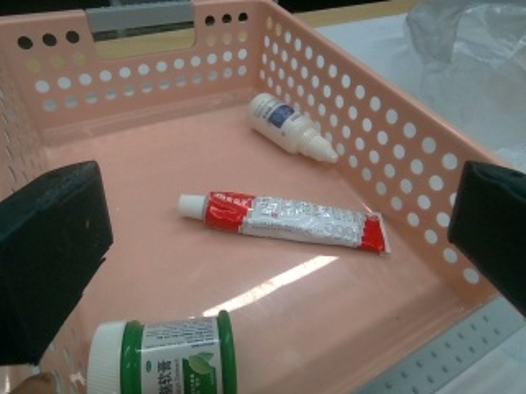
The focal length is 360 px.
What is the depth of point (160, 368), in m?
0.13
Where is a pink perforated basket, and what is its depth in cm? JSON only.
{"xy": [334, 307], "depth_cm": 19.8}
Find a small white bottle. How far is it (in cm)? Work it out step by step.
Pixel: (281, 123)
Endpoints: (252, 104), (336, 160)
Size in pixels = √((336 - 252)² + (160 - 104)²) = 101 px
True size ≈ 8.2 cm
Distance from the camera = focal length · true size / size in pixels = 360 · 8.2 / 101 = 29.2 cm
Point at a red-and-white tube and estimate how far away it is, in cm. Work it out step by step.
Pixel: (234, 212)
Endpoints: (180, 205), (384, 232)
Size in pixels = √((384 - 180)² + (232 - 205)²) = 206 px
True size ≈ 13.2 cm
Distance from the camera = focal length · true size / size in pixels = 360 · 13.2 / 206 = 23.1 cm
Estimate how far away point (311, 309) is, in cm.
19.6
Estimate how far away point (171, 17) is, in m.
0.28
